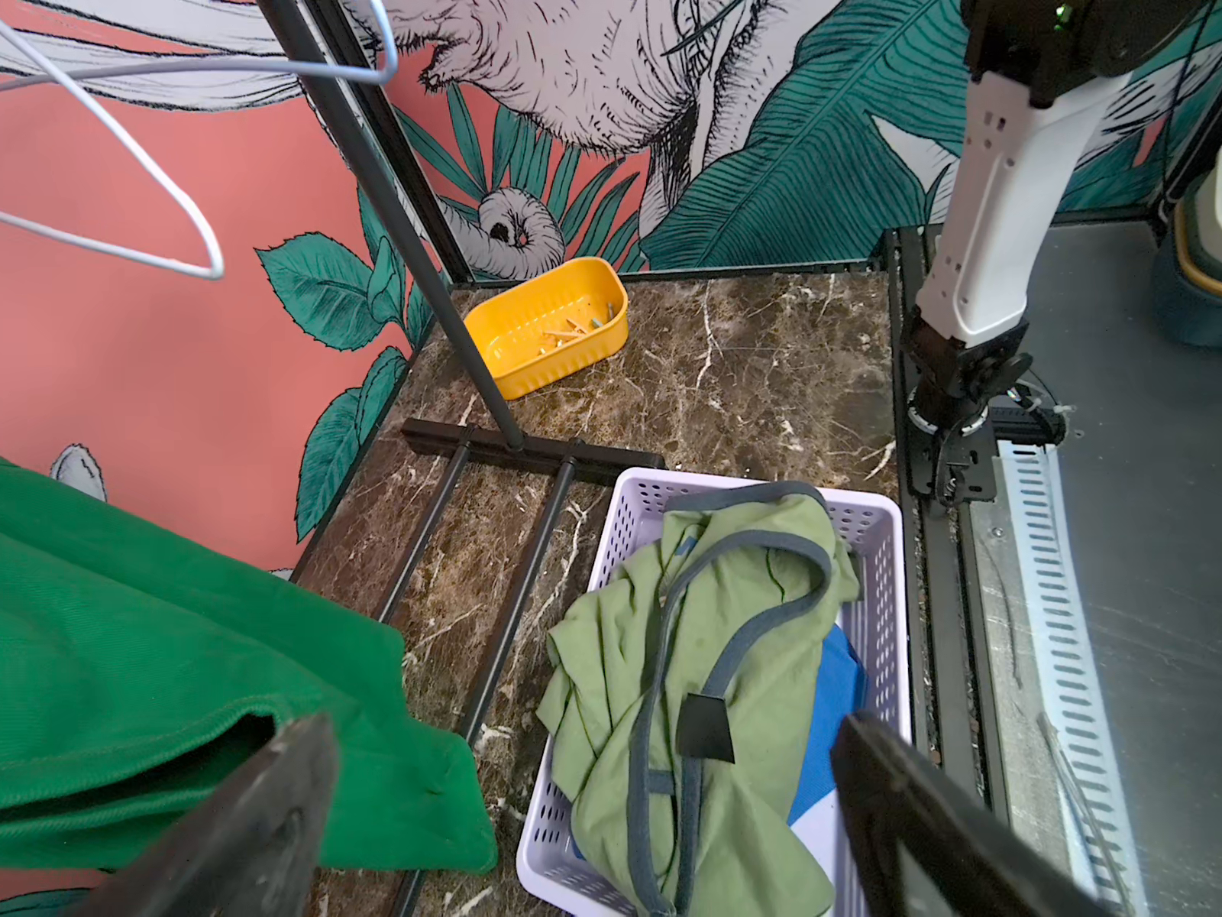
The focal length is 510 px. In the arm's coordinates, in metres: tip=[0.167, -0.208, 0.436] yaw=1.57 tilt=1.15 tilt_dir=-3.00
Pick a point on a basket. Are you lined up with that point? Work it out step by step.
Basket: pixel (556, 876)
Going straight down, the gripper lands at: (725, 835)
Offset right in the picture ≈ -0.131 m
Offset up in the picture ≈ -0.020 m
Picture right, in the arm's axes = (cos(yaw), sin(yaw)) = (cos(1.57), sin(1.57)) = (0.001, 1.000)
Picture up, in the arm's axes = (-sin(yaw), cos(yaw)) = (-1.000, 0.001)
Move = offset right × picture right + offset up × picture up = -0.131 × (0.001, 1.000) + (-0.020) × (-1.000, 0.001) = (0.020, -0.131) m
New position = tip + move = (0.167, -0.208) + (0.020, -0.131) = (0.187, -0.339) m
Length of the move = √(0.020² + (-0.131)²) = 0.133 m
Lined up (within 0.02 m)? 0.133 ≥ 0.02, so no
